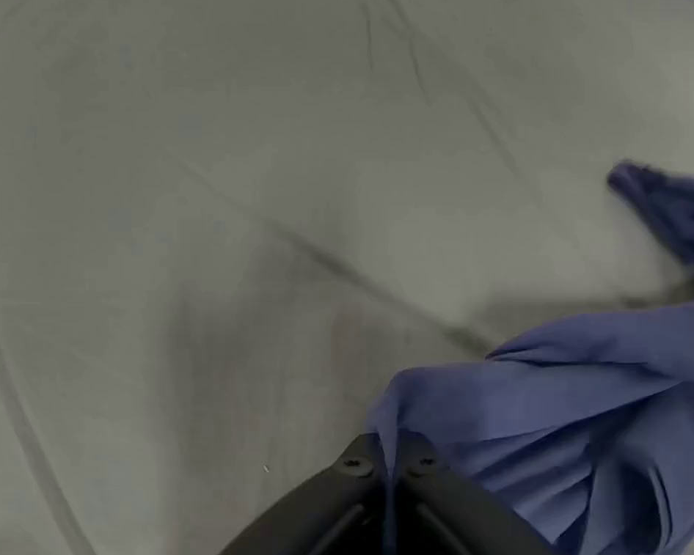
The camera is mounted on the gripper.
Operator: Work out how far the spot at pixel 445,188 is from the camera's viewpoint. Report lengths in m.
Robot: It's about 0.232 meters away.
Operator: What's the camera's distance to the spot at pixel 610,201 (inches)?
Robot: Close to 9.4 inches.
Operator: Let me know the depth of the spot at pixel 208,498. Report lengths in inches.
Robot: Its depth is about 6.2 inches.
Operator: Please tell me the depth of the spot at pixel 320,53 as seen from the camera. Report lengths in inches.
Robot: The spot at pixel 320,53 sits about 11.1 inches away.
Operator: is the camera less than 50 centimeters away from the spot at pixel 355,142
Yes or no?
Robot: yes
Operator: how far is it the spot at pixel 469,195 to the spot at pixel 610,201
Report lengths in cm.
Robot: That's roughly 10.6 centimeters.
